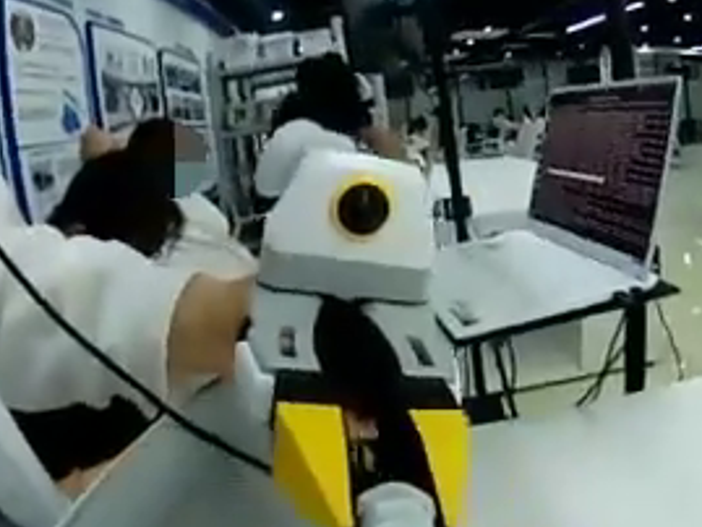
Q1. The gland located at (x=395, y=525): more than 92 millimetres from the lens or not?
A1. Yes.

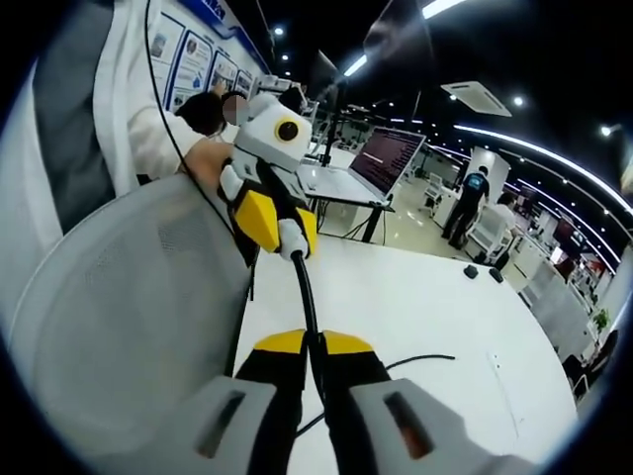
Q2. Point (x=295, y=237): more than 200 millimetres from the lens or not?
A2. No.

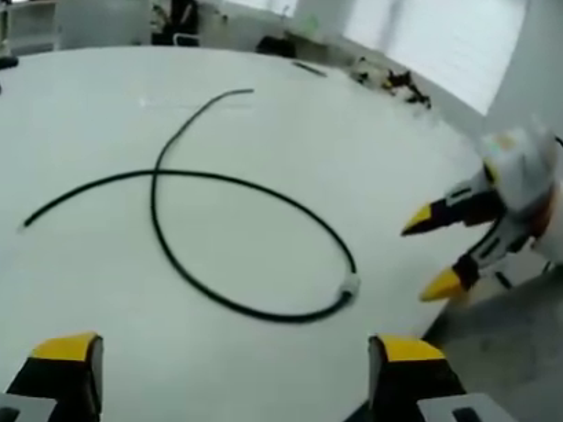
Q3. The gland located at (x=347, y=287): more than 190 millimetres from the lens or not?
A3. Yes.

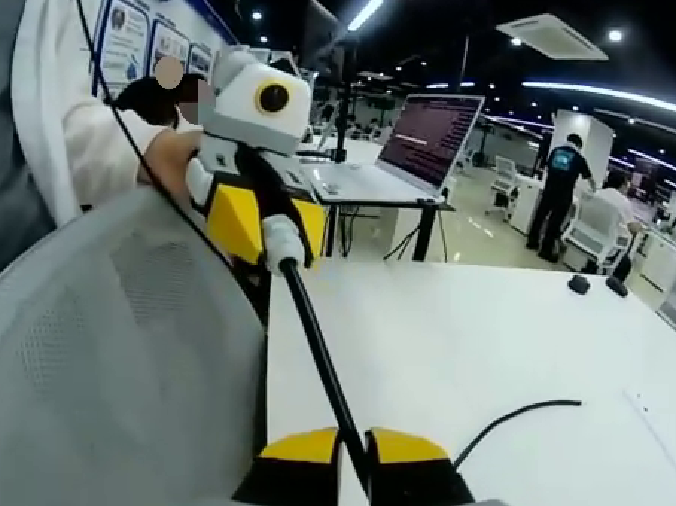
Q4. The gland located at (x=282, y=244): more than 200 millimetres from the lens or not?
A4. No.

